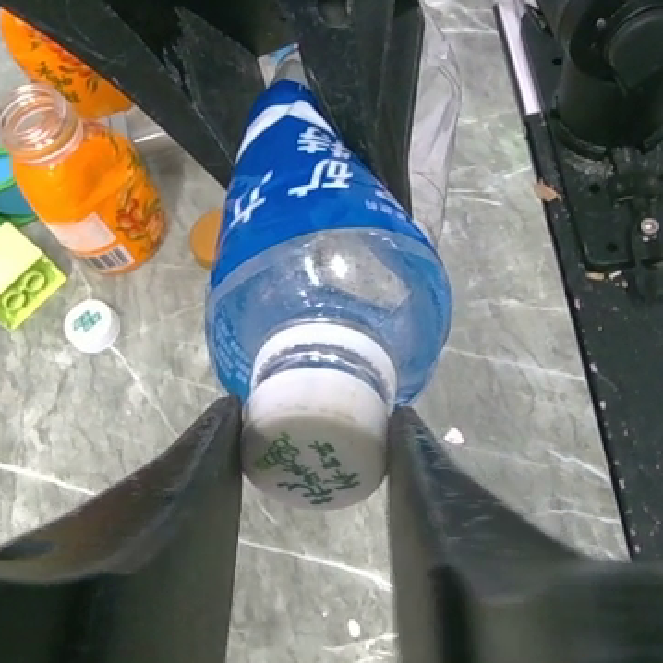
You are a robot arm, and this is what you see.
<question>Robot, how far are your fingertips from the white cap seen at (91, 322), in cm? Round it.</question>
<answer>About 31cm</answer>
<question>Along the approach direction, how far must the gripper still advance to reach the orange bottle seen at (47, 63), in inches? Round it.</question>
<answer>About 13in</answer>
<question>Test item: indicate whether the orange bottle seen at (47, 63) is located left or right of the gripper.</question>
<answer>Left</answer>
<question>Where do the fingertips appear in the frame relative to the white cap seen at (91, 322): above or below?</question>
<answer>Below</answer>
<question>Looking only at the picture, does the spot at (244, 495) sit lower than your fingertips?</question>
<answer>Yes</answer>
